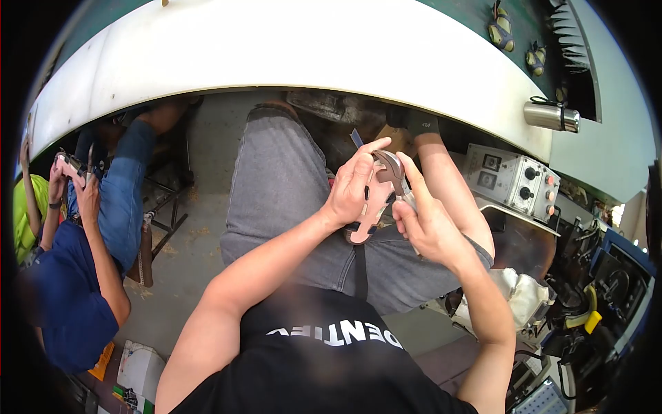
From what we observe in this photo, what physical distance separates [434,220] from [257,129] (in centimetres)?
33.1

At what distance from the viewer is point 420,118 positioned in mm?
499

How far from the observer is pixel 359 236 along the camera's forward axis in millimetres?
370

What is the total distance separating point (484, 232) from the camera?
40.2 cm

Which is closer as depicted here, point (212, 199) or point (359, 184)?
point (359, 184)

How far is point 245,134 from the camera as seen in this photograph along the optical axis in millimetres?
355

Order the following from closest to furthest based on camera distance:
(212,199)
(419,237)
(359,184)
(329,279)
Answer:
(419,237)
(359,184)
(329,279)
(212,199)

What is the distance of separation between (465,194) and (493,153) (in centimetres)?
37.5

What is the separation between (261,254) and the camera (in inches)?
11.93

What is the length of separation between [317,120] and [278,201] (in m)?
0.757

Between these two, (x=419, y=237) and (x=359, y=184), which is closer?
(x=419, y=237)

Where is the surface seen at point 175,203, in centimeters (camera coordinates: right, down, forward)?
(-75.3, -4.3, 76.0)

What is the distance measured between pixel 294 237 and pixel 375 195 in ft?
0.459

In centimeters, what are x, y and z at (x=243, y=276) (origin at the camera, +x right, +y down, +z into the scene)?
(-14.2, 9.3, 28.3)

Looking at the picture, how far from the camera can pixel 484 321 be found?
10.06 inches

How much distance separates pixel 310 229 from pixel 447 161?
0.374m

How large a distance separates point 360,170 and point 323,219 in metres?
0.090

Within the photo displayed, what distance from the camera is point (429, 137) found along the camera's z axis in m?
0.502

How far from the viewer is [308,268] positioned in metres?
0.364

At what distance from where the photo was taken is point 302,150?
372 mm

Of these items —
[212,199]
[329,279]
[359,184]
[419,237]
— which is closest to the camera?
[419,237]

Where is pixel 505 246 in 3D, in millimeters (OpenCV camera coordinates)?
(555, 112, 542)
